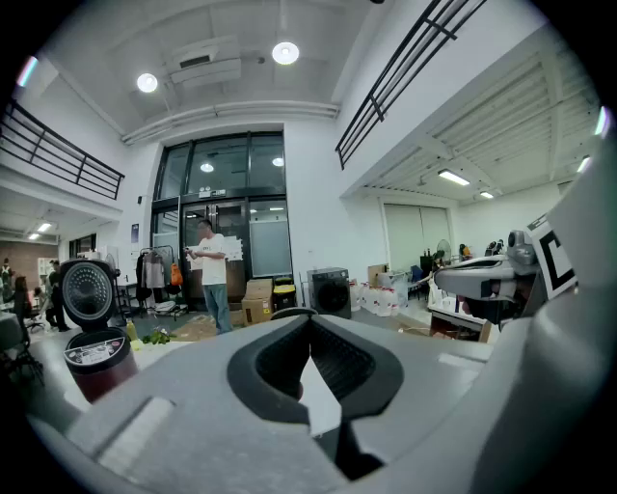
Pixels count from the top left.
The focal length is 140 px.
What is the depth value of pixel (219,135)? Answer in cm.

It's about 298.5 cm away.

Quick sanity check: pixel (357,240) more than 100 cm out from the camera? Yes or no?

Yes

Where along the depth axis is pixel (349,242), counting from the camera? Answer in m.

About 3.111 m from the camera.

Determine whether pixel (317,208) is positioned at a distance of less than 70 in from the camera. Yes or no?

No

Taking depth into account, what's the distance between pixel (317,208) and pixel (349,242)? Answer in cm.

It comes to 101.1 cm.

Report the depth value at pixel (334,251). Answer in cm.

Pixel (334,251) sits about 304.8 cm away.

